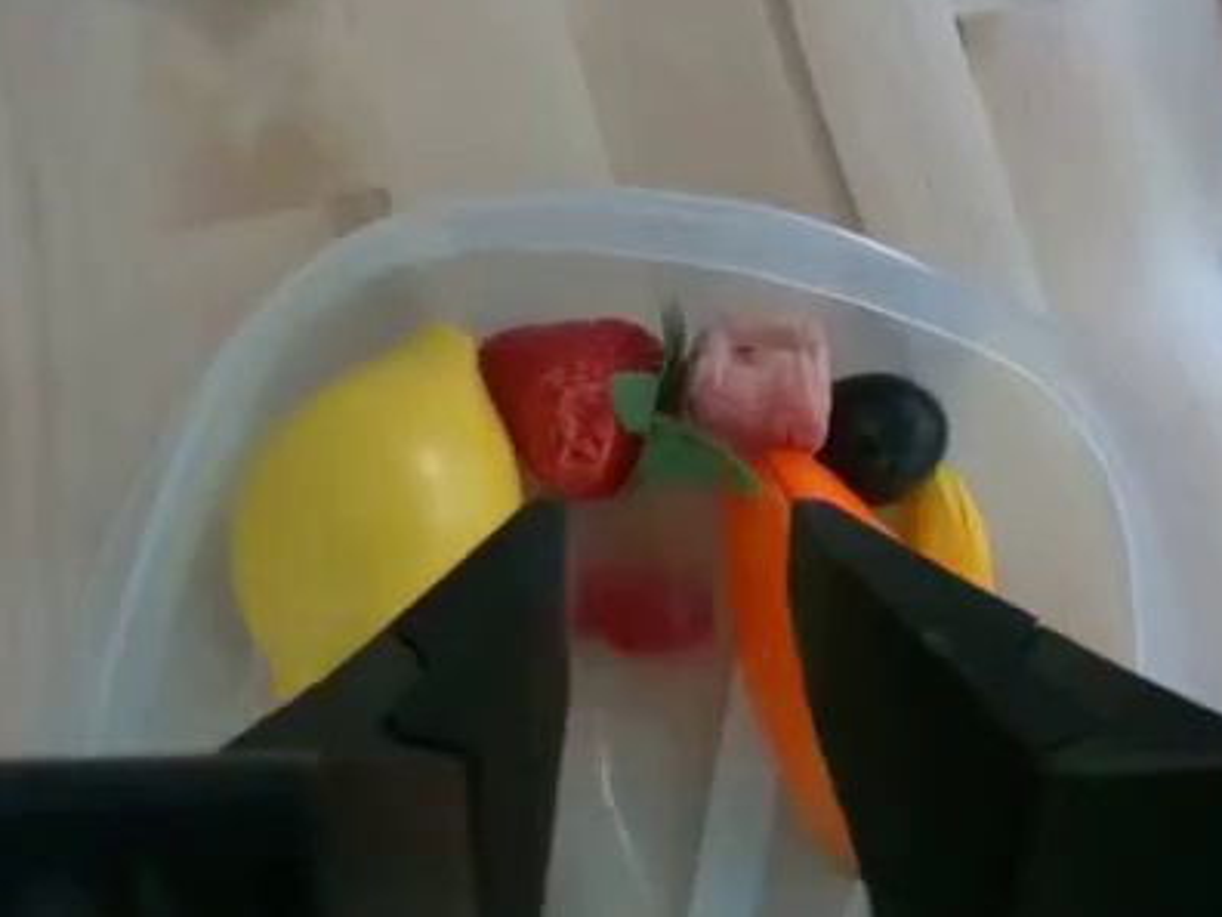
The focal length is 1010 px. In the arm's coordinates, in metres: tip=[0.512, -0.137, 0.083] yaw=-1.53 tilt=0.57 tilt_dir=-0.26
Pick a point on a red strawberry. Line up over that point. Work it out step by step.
Red strawberry: at (569, 406)
Spot straight below the gripper: (580, 550)
Offset right in the image ~ -0.007 m
Offset up in the image ~ 0.022 m
Image right, in the arm's axes = (cos(yaw), sin(yaw)) = (cos(-1.53), sin(-1.53)) = (0.041, -0.999)
Image up, in the arm's axes = (-sin(yaw), cos(yaw)) = (0.999, 0.041)
Move = offset right * image right + offset up * image up = -0.007 * (0.041, -0.999) + 0.022 * (0.999, 0.041) = (0.022, 0.008) m
Target = tip + move = (0.512, -0.137) + (0.022, 0.008) = (0.534, -0.129) m
Distance to move = sqrt(0.022**2 + 0.008**2) = 0.023 m
Already lined up (within 0.02 m)? 0.023 >= 0.02, so no
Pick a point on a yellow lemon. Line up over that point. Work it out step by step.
Yellow lemon: at (371, 480)
Spot straight below the gripper: (580, 550)
Offset right in the image ~ -0.037 m
Offset up in the image ~ 0.010 m
Image right, in the arm's axes = (cos(yaw), sin(yaw)) = (cos(-1.53), sin(-1.53)) = (0.041, -0.999)
Image up, in the arm's axes = (-sin(yaw), cos(yaw)) = (0.999, 0.041)
Move = offset right * image right + offset up * image up = -0.037 * (0.041, -0.999) + 0.010 * (0.999, 0.041) = (0.008, 0.037) m
Target = tip + move = (0.512, -0.137) + (0.008, 0.037) = (0.520, -0.100) m
Distance to move = sqrt(0.008**2 + 0.037**2) = 0.038 m
Already lined up (within 0.02 m)? 0.038 >= 0.02, so no
